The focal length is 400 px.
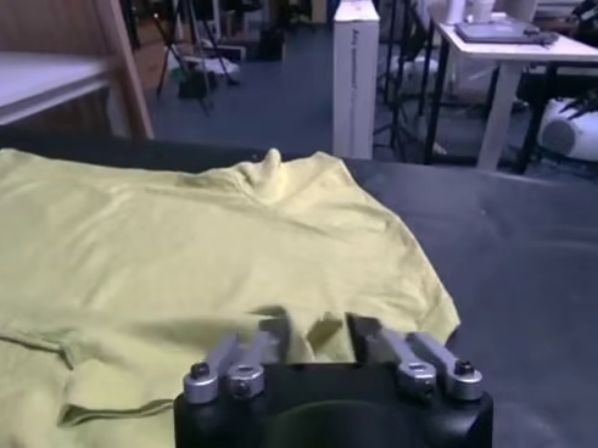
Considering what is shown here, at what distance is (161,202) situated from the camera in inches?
17.36

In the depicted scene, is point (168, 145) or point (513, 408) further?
point (168, 145)

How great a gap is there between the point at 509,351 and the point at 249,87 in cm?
400.4

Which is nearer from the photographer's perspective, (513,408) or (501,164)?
(513,408)

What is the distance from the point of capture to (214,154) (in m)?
0.549

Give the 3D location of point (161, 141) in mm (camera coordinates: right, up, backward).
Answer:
(-203, 121, -590)

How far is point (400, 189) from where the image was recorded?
46.0cm

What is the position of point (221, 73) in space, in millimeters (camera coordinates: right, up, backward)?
(-783, 1508, -4036)

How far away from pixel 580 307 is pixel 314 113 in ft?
10.253

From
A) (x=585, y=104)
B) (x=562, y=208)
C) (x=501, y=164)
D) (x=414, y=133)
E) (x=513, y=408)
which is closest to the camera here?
(x=513, y=408)

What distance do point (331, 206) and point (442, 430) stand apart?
1.013ft

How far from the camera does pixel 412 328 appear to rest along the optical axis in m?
0.287

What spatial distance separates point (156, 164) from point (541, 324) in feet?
1.502

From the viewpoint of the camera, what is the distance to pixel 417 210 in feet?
1.383

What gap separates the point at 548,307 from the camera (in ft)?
0.994

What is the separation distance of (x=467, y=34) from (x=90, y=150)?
1.170m

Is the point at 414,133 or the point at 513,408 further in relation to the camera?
the point at 414,133

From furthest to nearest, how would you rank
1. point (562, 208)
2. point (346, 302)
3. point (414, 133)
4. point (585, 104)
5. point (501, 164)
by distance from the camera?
1. point (414, 133)
2. point (501, 164)
3. point (585, 104)
4. point (562, 208)
5. point (346, 302)

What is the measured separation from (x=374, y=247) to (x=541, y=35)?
1.171m

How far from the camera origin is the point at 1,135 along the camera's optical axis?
2.053 feet

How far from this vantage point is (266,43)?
4829 mm

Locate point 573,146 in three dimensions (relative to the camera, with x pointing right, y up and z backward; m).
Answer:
(1.565, 0.441, -2.272)

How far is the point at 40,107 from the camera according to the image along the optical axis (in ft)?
3.092
